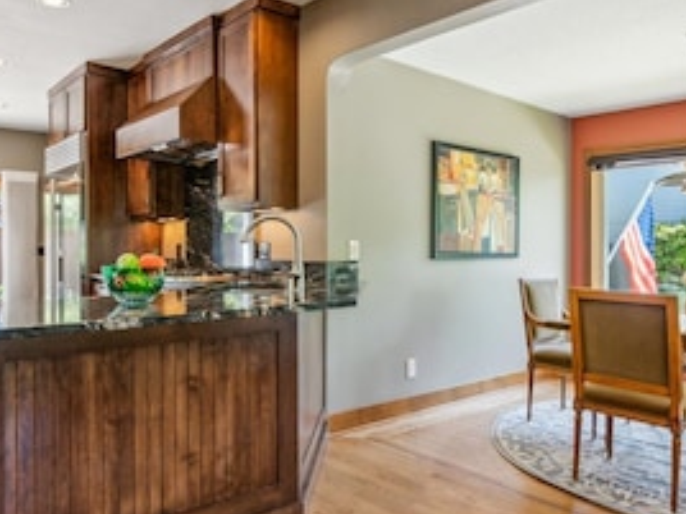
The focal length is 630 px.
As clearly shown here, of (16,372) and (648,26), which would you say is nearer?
(16,372)

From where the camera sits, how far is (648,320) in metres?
2.86

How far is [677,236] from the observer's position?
5461mm

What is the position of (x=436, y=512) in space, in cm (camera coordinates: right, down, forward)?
(41, 113, 278)

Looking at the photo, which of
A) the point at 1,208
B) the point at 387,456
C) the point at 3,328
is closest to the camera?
the point at 3,328

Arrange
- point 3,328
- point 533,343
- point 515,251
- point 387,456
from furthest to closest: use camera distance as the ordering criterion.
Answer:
point 515,251 → point 533,343 → point 387,456 → point 3,328

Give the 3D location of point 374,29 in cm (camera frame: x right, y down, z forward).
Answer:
(15, -111, 306)

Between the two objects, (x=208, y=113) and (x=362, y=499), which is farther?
(x=208, y=113)

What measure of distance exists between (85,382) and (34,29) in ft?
9.47

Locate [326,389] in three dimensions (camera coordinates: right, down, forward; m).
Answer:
(-0.11, 0.81, 3.84)

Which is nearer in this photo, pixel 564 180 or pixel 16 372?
pixel 16 372

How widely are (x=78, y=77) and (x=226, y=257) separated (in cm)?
182

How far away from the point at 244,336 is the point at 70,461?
2.44 ft

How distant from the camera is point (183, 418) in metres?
2.24

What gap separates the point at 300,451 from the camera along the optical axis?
279cm

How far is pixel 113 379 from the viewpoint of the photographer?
6.75 feet

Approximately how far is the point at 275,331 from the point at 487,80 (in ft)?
10.3

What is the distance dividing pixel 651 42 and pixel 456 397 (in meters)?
2.76

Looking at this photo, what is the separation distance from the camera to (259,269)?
3.87 meters

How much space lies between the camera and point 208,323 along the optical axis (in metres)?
2.30

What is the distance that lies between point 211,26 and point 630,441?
3496 mm

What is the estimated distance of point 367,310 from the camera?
13.7 feet

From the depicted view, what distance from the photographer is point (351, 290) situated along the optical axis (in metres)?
3.88
